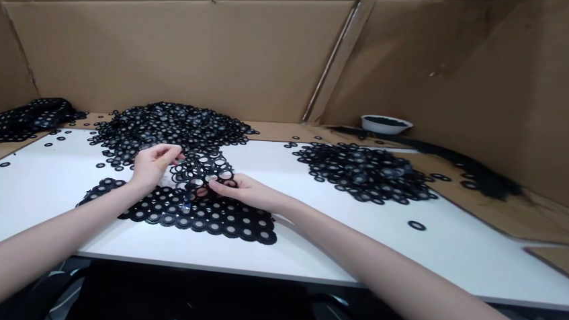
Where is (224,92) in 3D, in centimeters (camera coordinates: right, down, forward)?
(-16.3, -27.7, 63.9)

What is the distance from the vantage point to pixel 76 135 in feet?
1.32

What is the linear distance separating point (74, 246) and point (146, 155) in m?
0.18

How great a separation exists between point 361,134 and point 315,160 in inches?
11.77

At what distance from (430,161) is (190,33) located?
0.72 metres

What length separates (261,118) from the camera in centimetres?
74.0

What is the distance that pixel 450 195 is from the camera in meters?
0.57

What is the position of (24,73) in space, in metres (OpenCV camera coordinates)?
(-0.769, -0.354, 0.352)

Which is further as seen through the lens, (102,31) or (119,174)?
(102,31)

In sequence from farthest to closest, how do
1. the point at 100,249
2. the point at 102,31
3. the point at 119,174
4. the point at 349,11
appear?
the point at 349,11
the point at 102,31
the point at 119,174
the point at 100,249

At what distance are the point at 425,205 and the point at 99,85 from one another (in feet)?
2.91

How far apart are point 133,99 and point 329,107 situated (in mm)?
638

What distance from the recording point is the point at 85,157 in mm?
341

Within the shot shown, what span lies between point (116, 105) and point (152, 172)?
20.85 inches

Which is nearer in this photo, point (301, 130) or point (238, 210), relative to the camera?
point (238, 210)

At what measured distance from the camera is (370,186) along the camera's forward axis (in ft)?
1.67

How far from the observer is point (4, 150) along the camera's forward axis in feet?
0.86

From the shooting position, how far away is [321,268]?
0.32m

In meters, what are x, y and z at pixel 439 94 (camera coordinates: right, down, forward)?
(0.374, -0.242, 0.778)

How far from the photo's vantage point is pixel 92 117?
505 millimetres

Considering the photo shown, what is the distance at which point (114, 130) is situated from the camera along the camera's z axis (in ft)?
1.40

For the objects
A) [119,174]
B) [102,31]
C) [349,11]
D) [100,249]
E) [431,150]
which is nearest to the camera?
[100,249]

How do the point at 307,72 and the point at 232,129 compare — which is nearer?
the point at 232,129
